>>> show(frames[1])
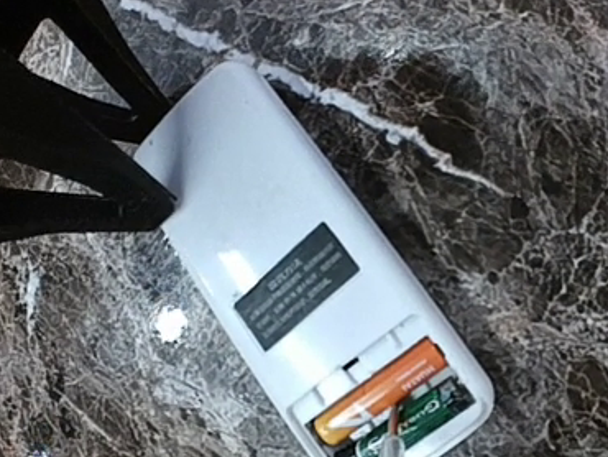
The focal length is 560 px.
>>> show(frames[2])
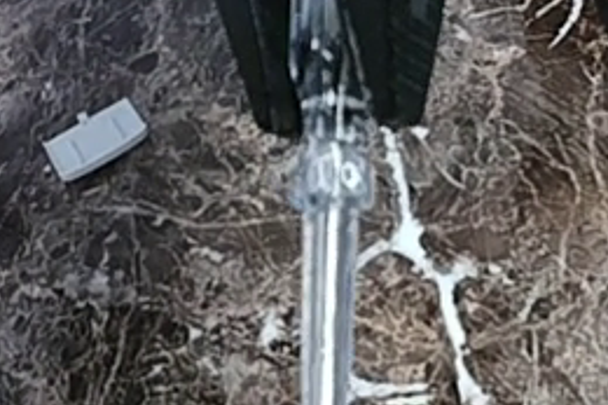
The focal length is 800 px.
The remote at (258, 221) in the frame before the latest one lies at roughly 15.4 cm from the camera.
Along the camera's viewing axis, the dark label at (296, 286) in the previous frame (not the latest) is 15.1 cm out.
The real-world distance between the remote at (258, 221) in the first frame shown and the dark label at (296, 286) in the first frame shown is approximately 2.2 cm.
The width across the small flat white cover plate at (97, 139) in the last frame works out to 5.0 cm.
